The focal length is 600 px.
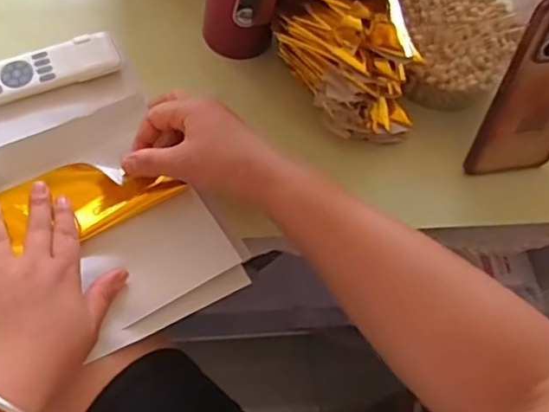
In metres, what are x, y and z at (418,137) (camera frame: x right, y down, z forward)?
(0.122, -0.062, 0.563)

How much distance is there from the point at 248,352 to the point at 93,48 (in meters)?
0.594

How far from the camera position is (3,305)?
1.218 feet

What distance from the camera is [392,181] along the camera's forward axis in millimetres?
570

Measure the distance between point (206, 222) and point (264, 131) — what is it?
5.79 inches

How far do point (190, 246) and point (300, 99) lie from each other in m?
0.188

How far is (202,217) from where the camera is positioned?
0.482m

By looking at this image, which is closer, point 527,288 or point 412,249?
point 412,249

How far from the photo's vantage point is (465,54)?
0.563m

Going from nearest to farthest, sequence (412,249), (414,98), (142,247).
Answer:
(412,249)
(142,247)
(414,98)

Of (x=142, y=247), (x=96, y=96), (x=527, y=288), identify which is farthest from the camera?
(x=527, y=288)

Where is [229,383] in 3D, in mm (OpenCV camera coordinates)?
(-77, 280, 972)

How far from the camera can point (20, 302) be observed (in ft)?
1.230

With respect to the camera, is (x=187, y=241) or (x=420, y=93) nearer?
(x=187, y=241)

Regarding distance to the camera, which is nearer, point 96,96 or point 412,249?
point 412,249

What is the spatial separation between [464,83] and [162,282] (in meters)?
0.312

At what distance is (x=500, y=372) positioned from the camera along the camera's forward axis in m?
0.377

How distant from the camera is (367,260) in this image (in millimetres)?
410

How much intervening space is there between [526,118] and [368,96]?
127mm

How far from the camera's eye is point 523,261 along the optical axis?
872 millimetres

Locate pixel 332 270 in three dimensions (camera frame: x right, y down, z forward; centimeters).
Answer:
(3.6, 4.3, 42.8)

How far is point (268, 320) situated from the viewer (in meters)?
0.792

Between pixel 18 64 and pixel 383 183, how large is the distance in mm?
350
